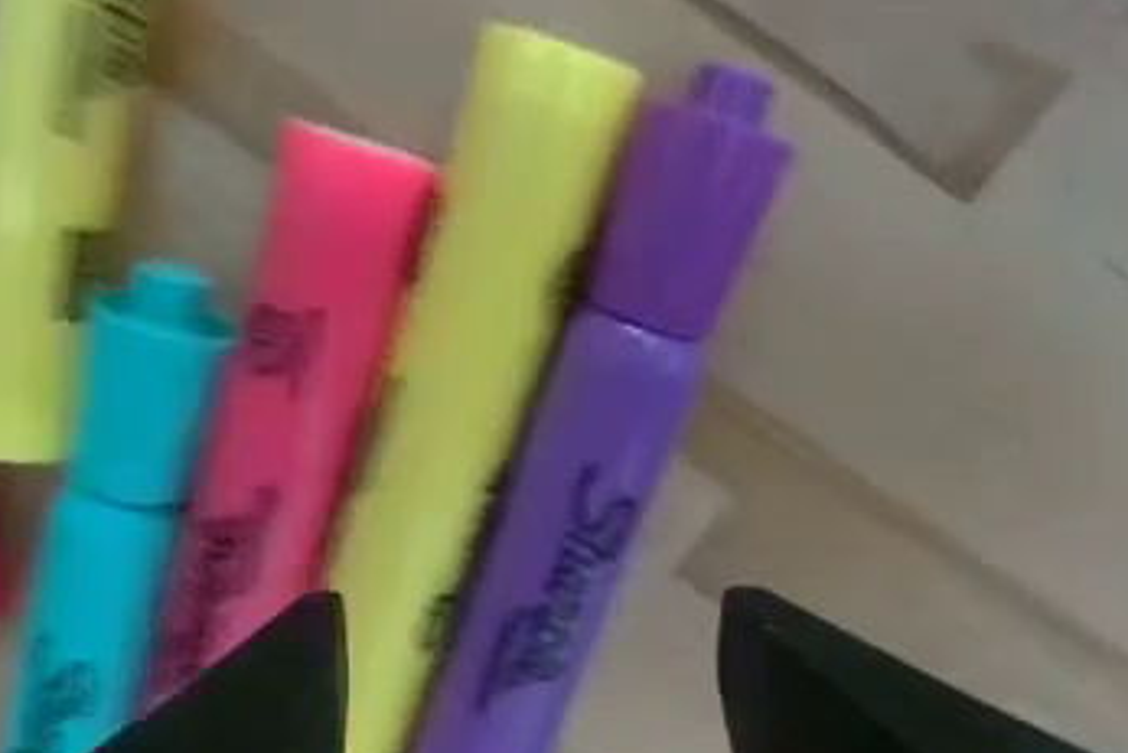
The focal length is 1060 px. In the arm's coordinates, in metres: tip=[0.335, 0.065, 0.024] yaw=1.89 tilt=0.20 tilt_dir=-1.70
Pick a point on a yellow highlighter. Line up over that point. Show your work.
Yellow highlighter: at (477, 376)
Going straight down, the gripper lands at: (568, 581)
Offset right in the image ≈ -0.011 m
Offset up in the image ≈ 0.024 m
Image right, in the arm's axes = (cos(yaw), sin(yaw)) = (cos(1.89), sin(1.89)) = (-0.314, 0.949)
Image up, in the arm's axes = (-sin(yaw), cos(yaw)) = (-0.949, -0.314)
Move = offset right × image right + offset up × image up = -0.011 × (-0.314, 0.949) + 0.024 × (-0.949, -0.314) = (-0.019, -0.018) m
Goal = tip + move = (0.335, 0.065) + (-0.019, -0.018) = (0.316, 0.047) m
Distance to move = √((-0.019)² + (-0.018)²) = 0.026 m
Lined up to begin with (within 0.02 m)? 0.026 ≥ 0.02, so no
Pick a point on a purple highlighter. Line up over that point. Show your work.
Purple highlighter: at (555, 506)
Going straight down, the gripper lands at: (568, 581)
Offset right in the image ≈ -0.002 m
Offset up in the image ≈ 0.009 m
Image right, in the arm's axes = (cos(yaw), sin(yaw)) = (cos(1.89), sin(1.89)) = (-0.314, 0.949)
Image up, in the arm's axes = (-sin(yaw), cos(yaw)) = (-0.949, -0.314)
Move = offset right × image right + offset up × image up = -0.002 × (-0.314, 0.949) + 0.009 × (-0.949, -0.314) = (-0.008, -0.005) m
Goal = tip + move = (0.335, 0.065) + (-0.008, -0.005) = (0.327, 0.060) m
Distance to move = √((-0.008)² + (-0.005)²) = 0.009 m
Lined up to begin with (within 0.02 m)? 0.009 < 0.02, so yes
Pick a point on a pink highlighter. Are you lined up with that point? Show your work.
Pink highlighter: at (285, 376)
Going straight down, the gripper lands at: (568, 581)
Offset right in the image ≈ -0.034 m
Offset up in the image ≈ 0.024 m
Image right, in the arm's axes = (cos(yaw), sin(yaw)) = (cos(1.89), sin(1.89)) = (-0.314, 0.949)
Image up, in the arm's axes = (-sin(yaw), cos(yaw)) = (-0.949, -0.314)
Move = offset right × image right + offset up × image up = -0.034 × (-0.314, 0.949) + 0.024 × (-0.949, -0.314) = (-0.012, -0.040) m
Goal = tip + move = (0.335, 0.065) + (-0.012, -0.040) = (0.323, 0.025) m
Distance to move = √((-0.012)² + (-0.040)²) = 0.042 m
Lined up (within 0.02 m)? 0.042 ≥ 0.02, so no
